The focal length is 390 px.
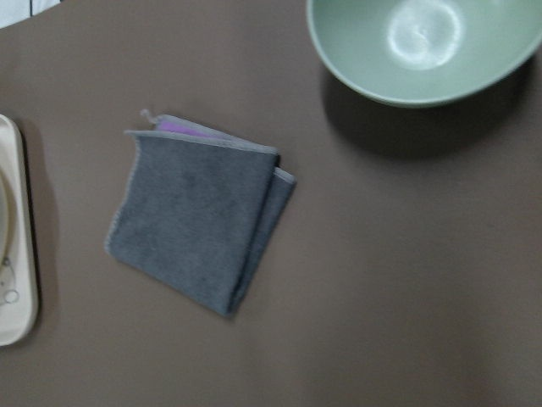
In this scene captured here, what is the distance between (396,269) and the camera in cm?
26.4

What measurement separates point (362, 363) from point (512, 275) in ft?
0.37

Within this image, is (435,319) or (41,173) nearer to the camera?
(435,319)

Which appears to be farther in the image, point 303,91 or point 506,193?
point 303,91

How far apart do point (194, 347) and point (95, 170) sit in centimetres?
17.8

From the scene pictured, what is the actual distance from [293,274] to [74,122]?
24.9 centimetres

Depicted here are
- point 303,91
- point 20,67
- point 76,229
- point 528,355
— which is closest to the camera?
point 528,355

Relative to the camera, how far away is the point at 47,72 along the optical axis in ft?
1.25

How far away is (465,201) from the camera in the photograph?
0.25 metres

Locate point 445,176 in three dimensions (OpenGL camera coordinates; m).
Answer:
(0.115, 0.017, -0.259)

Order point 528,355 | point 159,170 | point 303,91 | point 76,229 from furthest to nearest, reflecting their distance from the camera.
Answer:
1. point 76,229
2. point 159,170
3. point 303,91
4. point 528,355

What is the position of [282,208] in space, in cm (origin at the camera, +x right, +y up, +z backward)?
(0.8, -0.4, -29.1)

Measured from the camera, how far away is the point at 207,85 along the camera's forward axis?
322 mm

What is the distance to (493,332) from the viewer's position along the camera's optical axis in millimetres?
243

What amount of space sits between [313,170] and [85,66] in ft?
0.79

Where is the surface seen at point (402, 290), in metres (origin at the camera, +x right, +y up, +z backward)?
(0.087, -0.059, -0.262)

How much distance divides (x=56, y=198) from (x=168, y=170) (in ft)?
0.42

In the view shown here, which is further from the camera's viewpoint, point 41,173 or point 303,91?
point 41,173

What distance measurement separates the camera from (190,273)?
0.998 feet

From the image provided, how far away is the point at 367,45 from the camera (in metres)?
0.27

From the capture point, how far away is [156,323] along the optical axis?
320 millimetres

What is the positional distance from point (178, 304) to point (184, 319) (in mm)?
12

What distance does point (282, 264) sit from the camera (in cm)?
29.0
